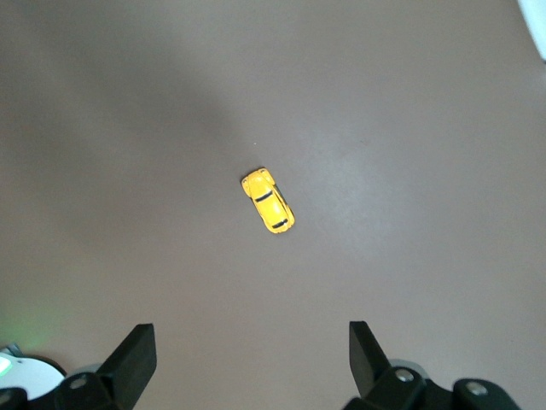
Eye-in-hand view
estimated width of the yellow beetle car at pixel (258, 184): 4.1 centimetres
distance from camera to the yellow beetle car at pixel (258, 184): 48.7 centimetres
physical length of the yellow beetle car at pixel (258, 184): 10.3 centimetres
